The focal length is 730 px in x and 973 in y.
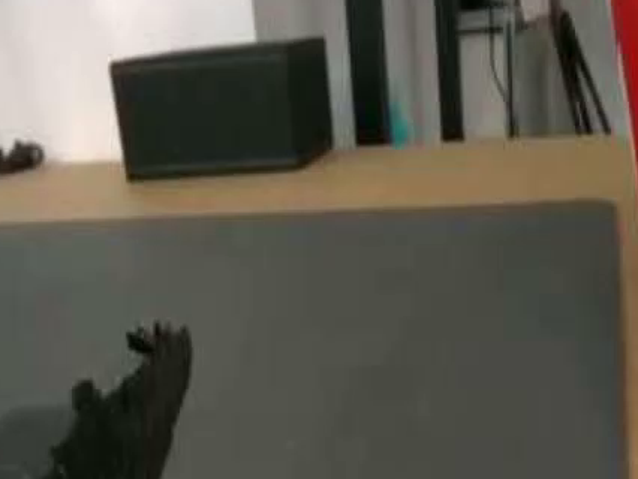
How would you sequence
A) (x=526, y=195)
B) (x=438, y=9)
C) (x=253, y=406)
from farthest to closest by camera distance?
(x=438, y=9)
(x=526, y=195)
(x=253, y=406)

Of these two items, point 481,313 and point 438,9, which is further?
point 438,9

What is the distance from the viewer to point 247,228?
599mm

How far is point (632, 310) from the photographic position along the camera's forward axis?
357 mm

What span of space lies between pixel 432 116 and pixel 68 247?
1.016 metres

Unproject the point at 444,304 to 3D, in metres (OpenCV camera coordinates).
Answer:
(0.070, 0.028, 0.403)

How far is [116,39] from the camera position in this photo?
96.6 centimetres

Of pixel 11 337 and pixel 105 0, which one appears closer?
pixel 11 337

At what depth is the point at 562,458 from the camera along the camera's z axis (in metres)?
0.255

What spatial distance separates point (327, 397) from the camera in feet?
1.077

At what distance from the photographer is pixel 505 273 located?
1.412ft

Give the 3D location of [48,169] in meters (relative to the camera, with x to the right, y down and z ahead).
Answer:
(-0.328, -0.060, 0.977)

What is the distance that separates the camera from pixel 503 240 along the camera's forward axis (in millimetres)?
482

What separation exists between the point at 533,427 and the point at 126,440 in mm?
207

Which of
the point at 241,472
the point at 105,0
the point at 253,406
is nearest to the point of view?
the point at 241,472

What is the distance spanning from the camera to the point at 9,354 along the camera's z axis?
443 millimetres

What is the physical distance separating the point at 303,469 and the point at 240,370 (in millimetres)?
96

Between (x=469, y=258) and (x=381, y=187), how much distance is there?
0.220 metres

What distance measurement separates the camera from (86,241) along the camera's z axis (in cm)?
63.1

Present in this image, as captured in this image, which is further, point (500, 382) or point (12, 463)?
point (500, 382)

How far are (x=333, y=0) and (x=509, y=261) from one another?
2.306ft

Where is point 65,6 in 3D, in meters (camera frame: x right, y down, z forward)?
(-0.304, -0.210, 0.983)

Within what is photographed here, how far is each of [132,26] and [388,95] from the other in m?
0.330
